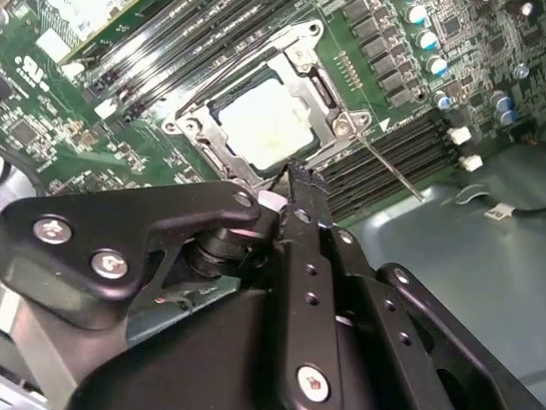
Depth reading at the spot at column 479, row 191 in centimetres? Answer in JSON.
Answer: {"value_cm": 22.4}
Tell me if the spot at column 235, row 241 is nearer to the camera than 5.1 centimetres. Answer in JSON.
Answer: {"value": false}
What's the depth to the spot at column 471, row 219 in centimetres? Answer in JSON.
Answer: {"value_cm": 21.8}
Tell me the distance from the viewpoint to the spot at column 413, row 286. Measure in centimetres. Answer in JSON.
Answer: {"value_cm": 11.4}
